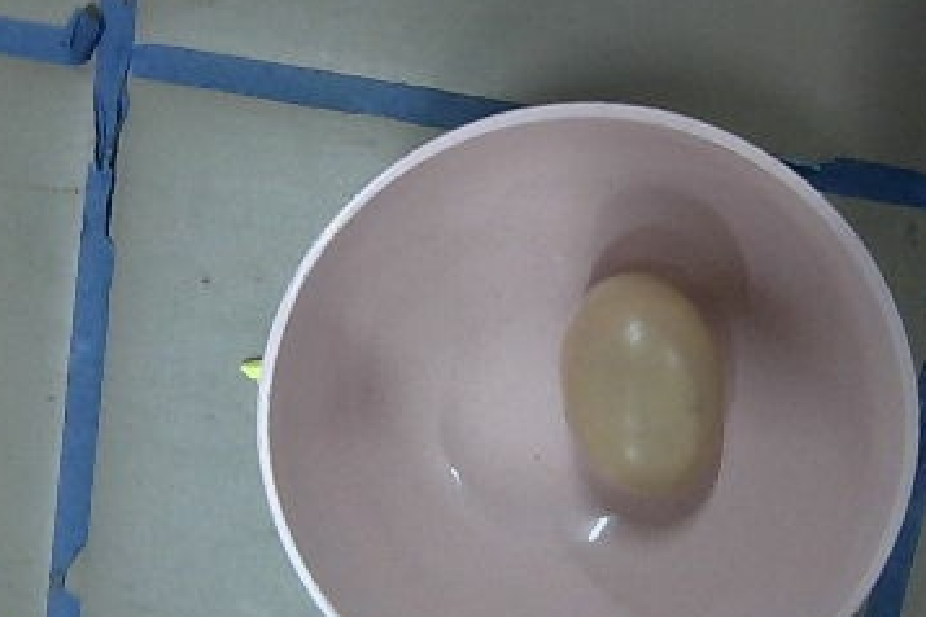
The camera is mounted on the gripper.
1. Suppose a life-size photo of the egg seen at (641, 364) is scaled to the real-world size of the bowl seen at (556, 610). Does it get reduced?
No.
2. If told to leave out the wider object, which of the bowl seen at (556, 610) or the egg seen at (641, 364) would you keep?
The egg.
